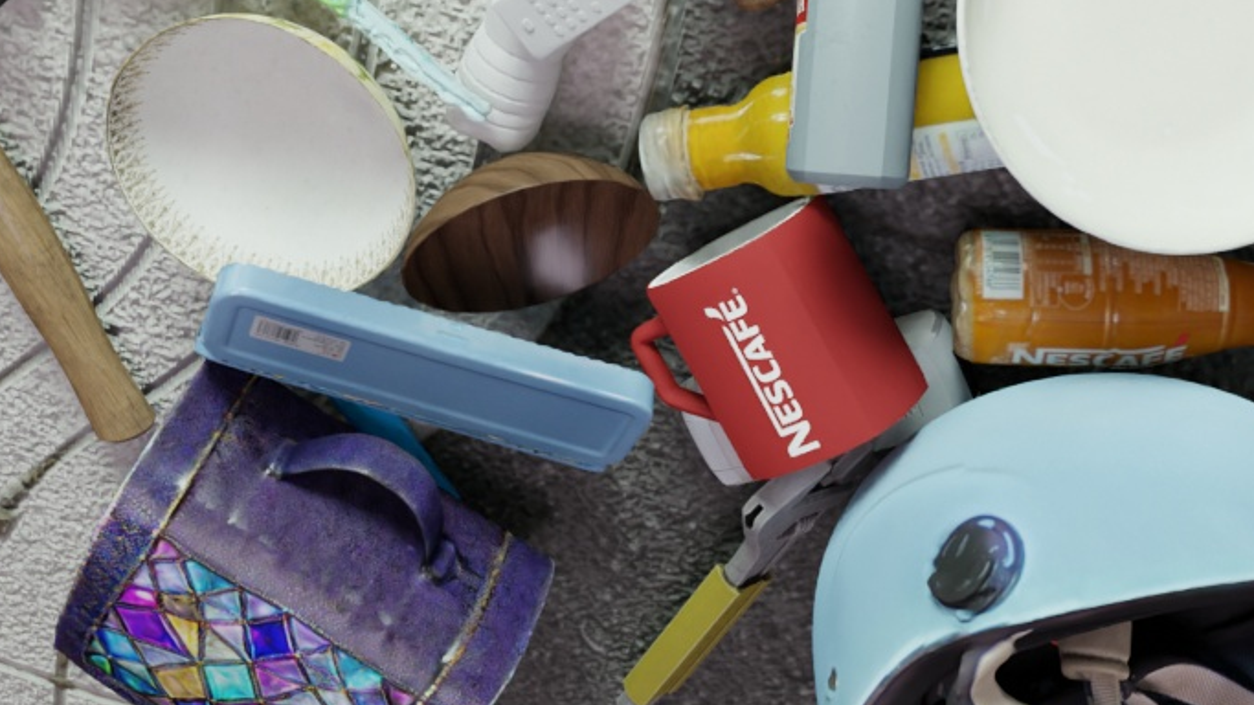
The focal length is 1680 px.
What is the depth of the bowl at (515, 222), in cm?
75.7
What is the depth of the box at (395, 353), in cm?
78.8
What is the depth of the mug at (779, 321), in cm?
74.5
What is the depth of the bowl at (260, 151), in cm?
76.3
